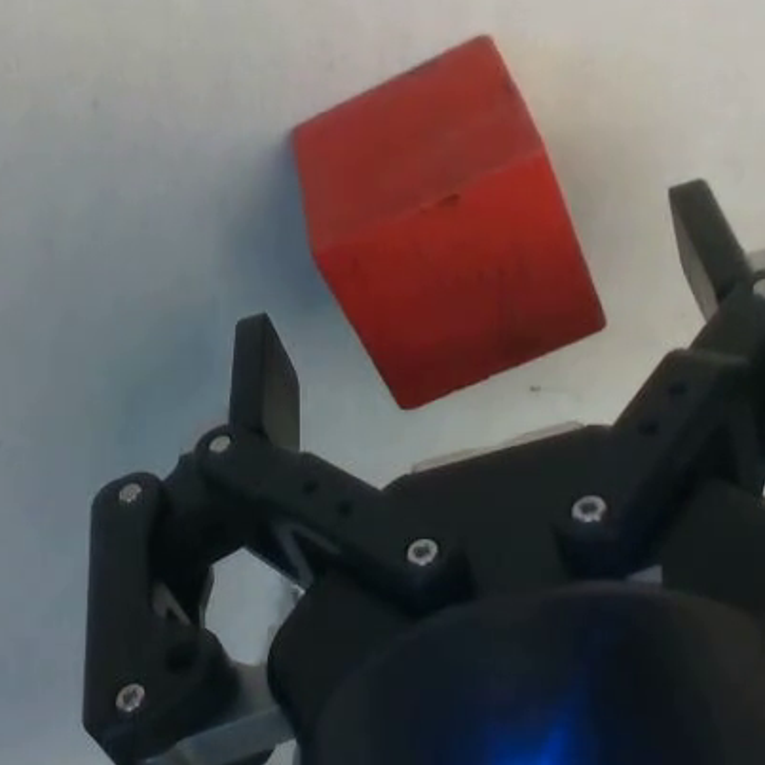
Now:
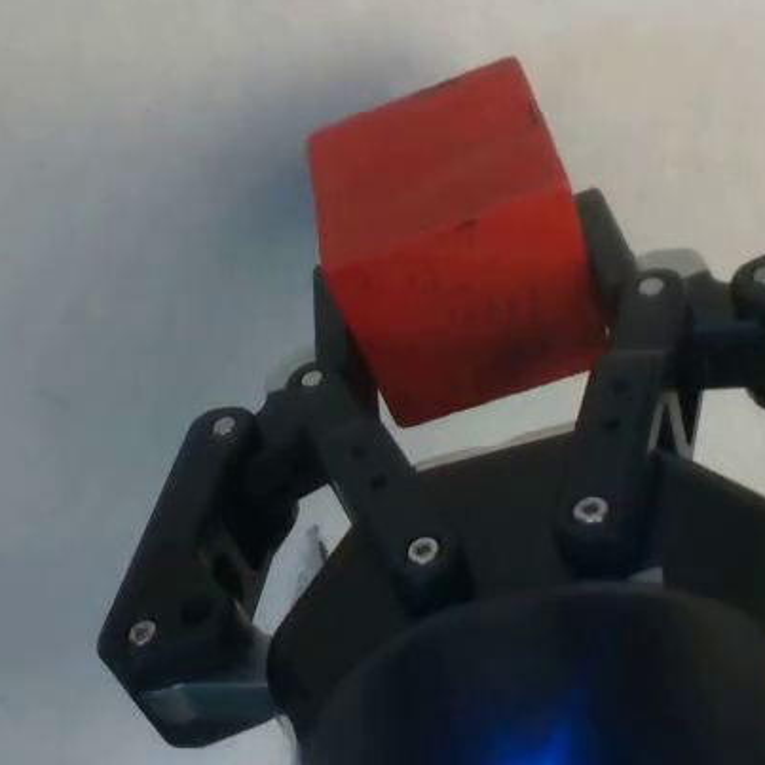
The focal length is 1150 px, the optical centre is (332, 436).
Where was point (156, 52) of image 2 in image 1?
[104, 34]
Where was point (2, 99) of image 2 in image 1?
out of view
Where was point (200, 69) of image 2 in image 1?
[157, 55]
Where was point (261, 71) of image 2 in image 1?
[230, 58]
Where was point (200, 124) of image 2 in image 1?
[157, 121]
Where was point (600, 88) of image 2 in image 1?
[630, 80]
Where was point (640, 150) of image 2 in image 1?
[671, 153]
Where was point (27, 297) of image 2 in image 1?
out of view
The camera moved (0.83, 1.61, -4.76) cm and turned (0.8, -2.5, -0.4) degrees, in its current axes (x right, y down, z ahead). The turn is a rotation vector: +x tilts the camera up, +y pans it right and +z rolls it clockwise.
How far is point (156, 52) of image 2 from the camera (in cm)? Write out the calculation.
In image 1: (104, 34)
Lens distortion: small
With the camera's turn undone = (104, 34) rotated by (-0.8, 2.5, 0.4) degrees = (159, 54)
Parallax in x = 159 - 156 = 3 px, too small to triangulate
Depth: about 29.2 cm
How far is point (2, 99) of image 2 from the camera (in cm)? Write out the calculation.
In image 1: out of view, so can't triangulate
Depth: about 29.7 cm
